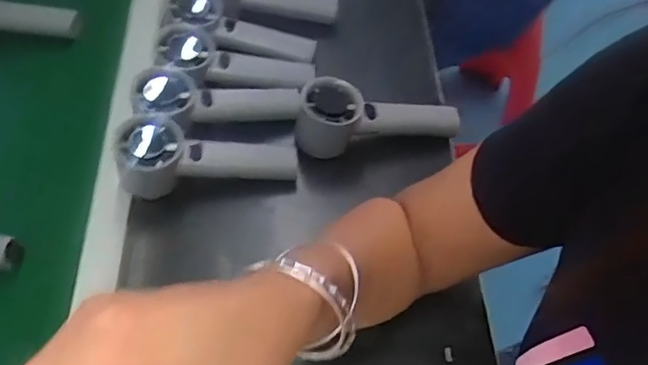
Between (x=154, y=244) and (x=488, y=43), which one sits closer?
(x=154, y=244)

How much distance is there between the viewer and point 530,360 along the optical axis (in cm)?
33.1

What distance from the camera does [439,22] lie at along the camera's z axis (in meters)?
0.876

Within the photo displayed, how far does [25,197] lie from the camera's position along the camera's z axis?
565 millimetres

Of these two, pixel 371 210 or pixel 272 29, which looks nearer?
pixel 371 210

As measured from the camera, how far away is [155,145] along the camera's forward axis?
19.09 inches

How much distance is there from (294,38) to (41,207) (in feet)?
1.029

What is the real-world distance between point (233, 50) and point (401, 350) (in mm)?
337

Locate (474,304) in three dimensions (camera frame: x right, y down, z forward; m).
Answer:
(0.130, 0.105, 0.489)

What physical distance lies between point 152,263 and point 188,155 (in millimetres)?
97

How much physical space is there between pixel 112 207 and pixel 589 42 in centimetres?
95.7

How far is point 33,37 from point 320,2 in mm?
326

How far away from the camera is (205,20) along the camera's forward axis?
22.83 inches

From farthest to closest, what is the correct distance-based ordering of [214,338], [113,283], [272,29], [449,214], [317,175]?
[272,29]
[317,175]
[113,283]
[449,214]
[214,338]

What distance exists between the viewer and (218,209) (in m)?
0.516

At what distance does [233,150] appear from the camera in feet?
1.694

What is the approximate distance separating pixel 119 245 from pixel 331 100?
0.226m

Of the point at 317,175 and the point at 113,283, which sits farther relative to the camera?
the point at 317,175

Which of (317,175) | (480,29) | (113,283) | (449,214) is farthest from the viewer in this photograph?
(480,29)

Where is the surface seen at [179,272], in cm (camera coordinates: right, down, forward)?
(-12.4, 7.7, 48.5)

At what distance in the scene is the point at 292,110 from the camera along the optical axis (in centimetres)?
55.5

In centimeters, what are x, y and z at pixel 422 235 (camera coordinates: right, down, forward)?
(6.6, 3.6, 38.2)

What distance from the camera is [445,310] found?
48.6cm
